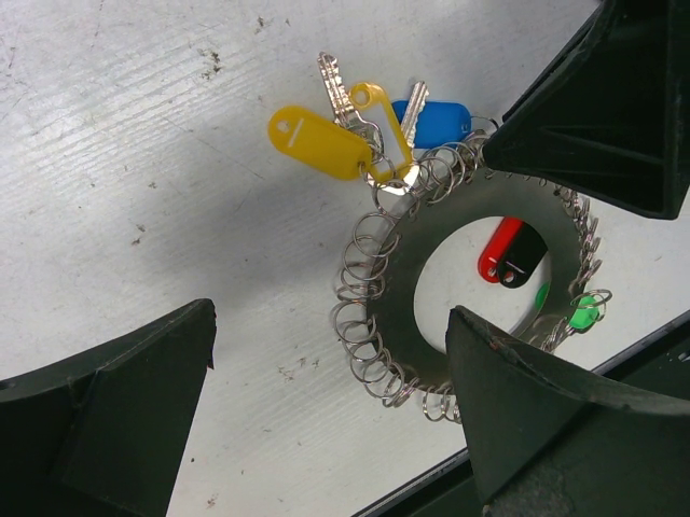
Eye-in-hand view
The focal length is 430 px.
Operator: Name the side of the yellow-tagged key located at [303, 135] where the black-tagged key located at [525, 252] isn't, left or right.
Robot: left
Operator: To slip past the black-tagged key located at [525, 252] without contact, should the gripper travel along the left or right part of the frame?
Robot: left
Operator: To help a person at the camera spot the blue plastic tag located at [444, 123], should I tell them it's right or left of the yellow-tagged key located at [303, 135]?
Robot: right
